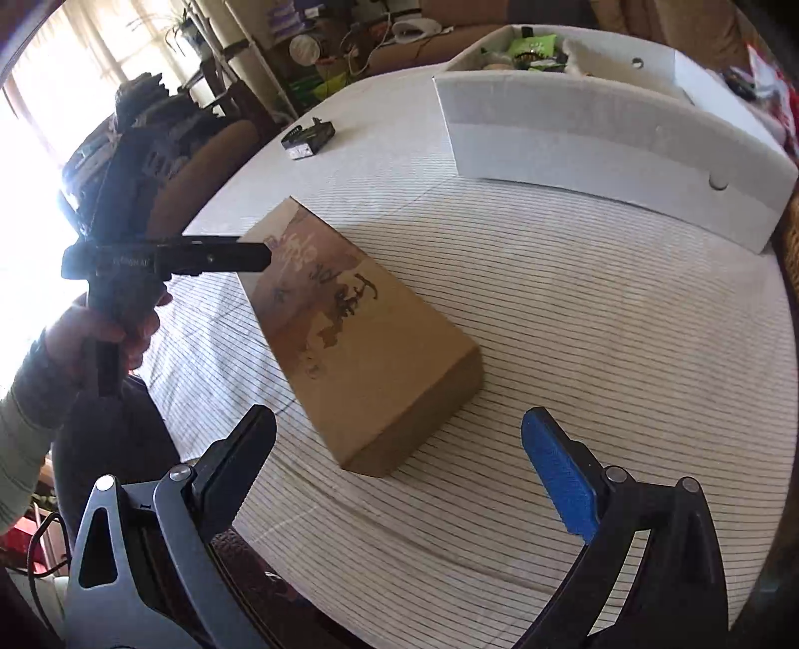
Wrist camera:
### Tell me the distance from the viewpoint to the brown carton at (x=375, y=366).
Approximately 13.3 centimeters.

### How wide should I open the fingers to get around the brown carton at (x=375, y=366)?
It's about 7.4 centimeters across.

